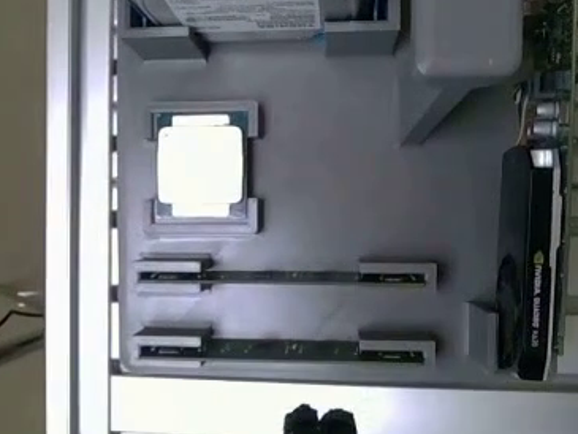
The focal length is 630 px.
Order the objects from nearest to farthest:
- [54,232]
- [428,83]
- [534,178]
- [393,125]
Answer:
1. [428,83]
2. [534,178]
3. [393,125]
4. [54,232]

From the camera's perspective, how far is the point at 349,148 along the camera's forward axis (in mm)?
311

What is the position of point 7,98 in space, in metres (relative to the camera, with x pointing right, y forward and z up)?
(-0.562, 1.241, 0.235)

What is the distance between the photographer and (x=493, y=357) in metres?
0.27

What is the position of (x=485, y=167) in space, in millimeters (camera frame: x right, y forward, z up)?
(94, 304, 24)

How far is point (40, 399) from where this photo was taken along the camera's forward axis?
1228 millimetres

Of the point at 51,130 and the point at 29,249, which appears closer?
the point at 51,130

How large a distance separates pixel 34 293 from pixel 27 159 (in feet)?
0.88

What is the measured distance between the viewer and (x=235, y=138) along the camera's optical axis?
0.997 ft

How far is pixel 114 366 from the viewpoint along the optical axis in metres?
0.33

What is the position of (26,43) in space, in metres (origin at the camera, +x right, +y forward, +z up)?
(-0.521, 1.241, 0.343)

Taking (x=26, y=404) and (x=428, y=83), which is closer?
(x=428, y=83)

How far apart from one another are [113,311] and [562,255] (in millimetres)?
223

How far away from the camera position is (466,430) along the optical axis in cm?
31.4

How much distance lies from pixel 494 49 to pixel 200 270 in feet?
0.56

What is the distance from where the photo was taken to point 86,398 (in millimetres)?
331

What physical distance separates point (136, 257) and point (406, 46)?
0.560 ft

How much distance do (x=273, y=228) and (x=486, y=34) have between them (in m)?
0.16

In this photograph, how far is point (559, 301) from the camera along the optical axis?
231mm

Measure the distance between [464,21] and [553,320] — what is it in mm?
121

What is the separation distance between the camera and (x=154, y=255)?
1.043ft

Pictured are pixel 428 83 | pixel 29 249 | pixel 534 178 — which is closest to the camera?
pixel 428 83
